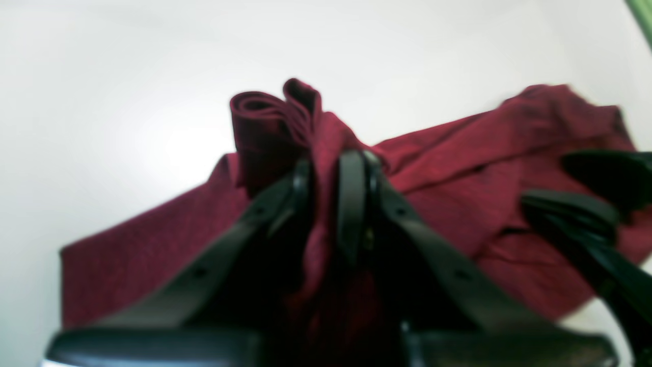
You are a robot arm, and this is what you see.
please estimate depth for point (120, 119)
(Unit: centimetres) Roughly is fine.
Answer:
21 centimetres or so.
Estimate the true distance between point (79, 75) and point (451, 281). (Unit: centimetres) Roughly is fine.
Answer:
I'd say 31 centimetres.
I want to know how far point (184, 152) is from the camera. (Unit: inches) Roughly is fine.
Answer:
It's roughly 8 inches from the lens.
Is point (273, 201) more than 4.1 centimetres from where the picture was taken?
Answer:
Yes
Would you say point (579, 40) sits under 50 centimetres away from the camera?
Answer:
Yes
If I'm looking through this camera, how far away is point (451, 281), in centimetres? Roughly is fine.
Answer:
I'd estimate 6 centimetres.
